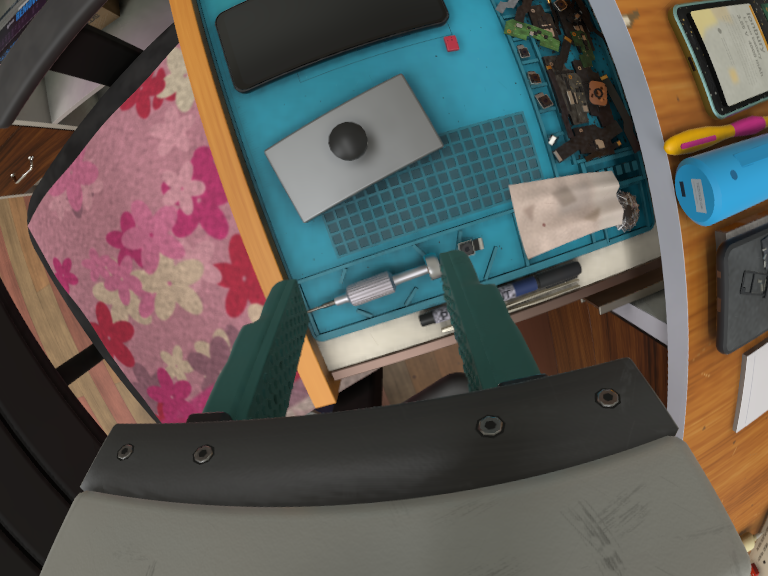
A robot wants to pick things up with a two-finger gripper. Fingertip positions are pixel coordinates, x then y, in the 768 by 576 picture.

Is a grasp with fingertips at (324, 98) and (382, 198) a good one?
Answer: Yes

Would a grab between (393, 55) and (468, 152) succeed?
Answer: No

